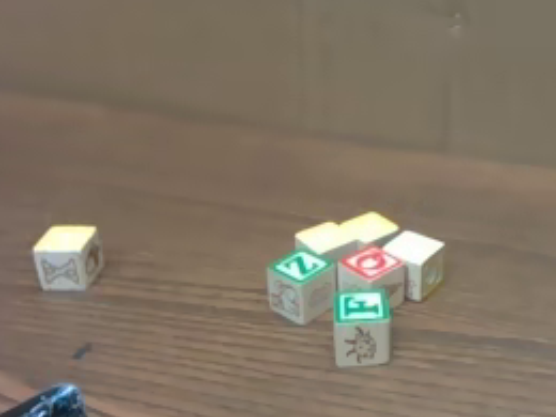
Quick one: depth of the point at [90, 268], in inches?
19.1 inches

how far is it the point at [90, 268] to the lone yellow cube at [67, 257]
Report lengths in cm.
1.9 centimetres

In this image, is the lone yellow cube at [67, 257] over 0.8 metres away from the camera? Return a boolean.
false

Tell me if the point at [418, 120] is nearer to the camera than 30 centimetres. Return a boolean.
false

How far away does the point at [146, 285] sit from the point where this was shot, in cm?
47.9 centimetres

